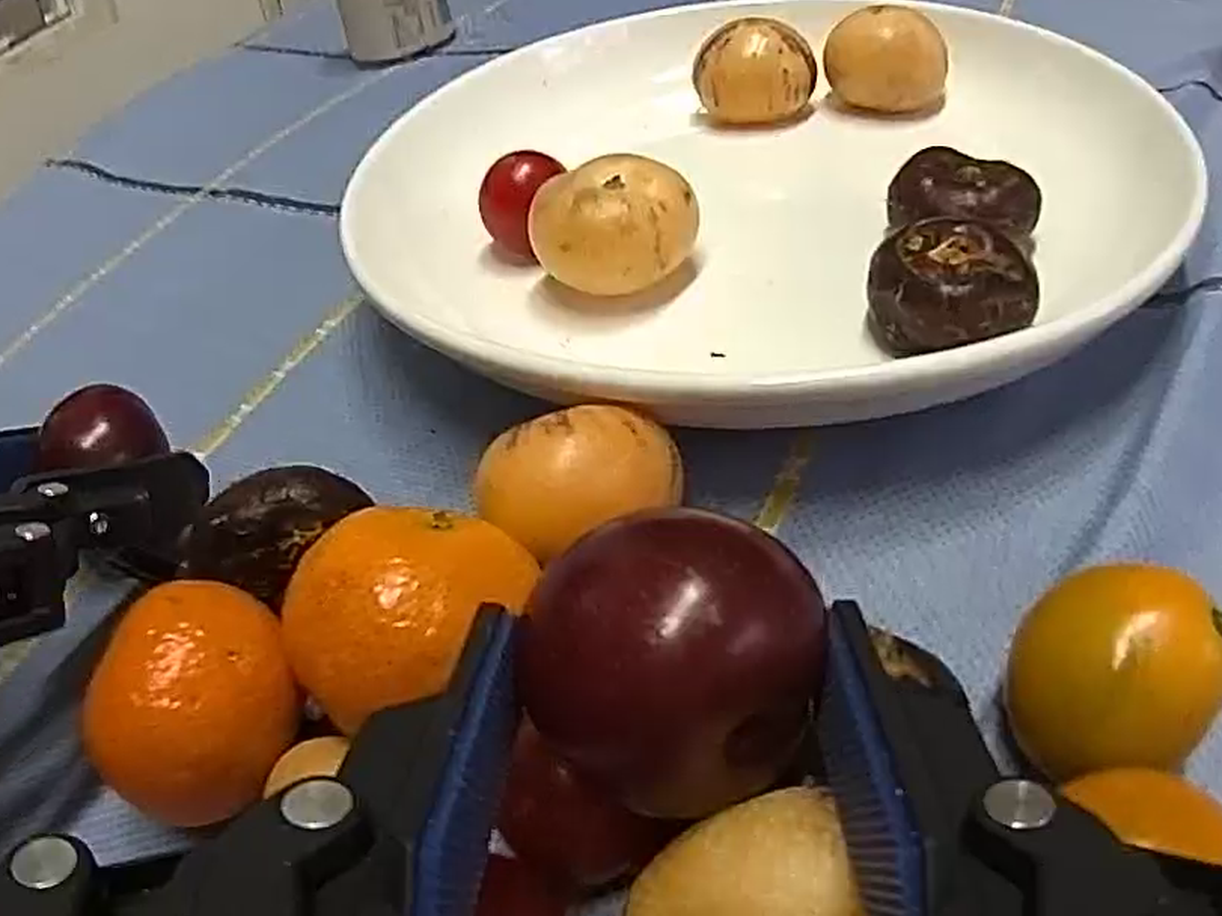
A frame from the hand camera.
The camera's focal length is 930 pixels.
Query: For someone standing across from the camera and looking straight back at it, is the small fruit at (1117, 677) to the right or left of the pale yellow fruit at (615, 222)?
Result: Left
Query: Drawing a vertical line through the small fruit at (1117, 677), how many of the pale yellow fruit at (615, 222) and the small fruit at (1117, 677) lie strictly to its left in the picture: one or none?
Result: One
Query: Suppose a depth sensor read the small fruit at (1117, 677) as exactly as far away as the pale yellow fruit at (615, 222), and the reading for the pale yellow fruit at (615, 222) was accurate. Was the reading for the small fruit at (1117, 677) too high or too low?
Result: Too high
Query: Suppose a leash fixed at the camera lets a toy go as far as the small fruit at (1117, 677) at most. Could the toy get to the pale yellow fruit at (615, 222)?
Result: No
